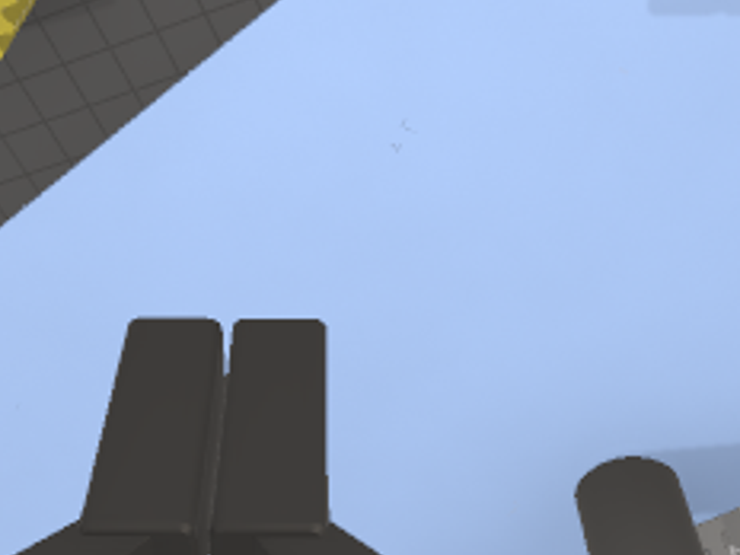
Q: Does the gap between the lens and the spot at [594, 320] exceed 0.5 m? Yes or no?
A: no
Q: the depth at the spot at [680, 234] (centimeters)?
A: 18.0
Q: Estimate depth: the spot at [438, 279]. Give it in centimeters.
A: 18.5
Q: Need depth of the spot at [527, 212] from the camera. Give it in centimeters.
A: 17.6
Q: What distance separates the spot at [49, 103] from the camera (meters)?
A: 0.160
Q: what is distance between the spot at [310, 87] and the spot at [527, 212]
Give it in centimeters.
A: 4.5
